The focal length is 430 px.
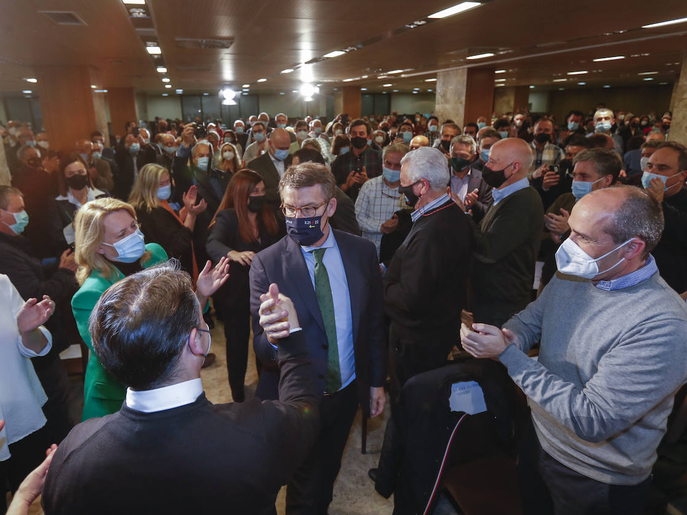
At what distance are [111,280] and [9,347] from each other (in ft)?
1.75

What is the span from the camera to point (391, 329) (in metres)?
3.01

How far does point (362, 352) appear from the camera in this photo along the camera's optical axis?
214 centimetres

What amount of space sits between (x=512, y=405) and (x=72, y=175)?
439 cm

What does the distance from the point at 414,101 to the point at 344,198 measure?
31.1 m

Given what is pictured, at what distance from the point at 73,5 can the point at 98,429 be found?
5449mm

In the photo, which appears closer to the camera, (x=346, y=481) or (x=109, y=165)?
(x=346, y=481)

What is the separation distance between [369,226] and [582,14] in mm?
4259

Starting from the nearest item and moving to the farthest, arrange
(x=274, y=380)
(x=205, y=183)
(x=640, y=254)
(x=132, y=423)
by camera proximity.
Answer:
(x=132, y=423) → (x=640, y=254) → (x=274, y=380) → (x=205, y=183)

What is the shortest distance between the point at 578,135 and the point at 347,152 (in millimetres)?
2894

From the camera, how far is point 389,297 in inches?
106

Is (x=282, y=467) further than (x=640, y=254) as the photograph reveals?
No

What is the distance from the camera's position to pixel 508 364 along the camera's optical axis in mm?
1720

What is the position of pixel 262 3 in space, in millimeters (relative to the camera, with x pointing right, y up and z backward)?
(-918, 2857, -4822)

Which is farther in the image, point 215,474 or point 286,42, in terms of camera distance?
point 286,42

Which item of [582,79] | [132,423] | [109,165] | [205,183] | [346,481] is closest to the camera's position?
[132,423]

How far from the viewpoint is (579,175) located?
3395 millimetres

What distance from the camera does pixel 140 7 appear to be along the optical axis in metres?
4.98

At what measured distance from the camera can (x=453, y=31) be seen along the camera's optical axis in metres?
6.73

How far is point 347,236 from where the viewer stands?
223cm

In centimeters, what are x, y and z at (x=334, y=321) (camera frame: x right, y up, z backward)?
(-5, -31, -206)

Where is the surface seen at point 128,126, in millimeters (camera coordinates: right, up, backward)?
(-6447, 3915, -12608)

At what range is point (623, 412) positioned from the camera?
4.85 ft
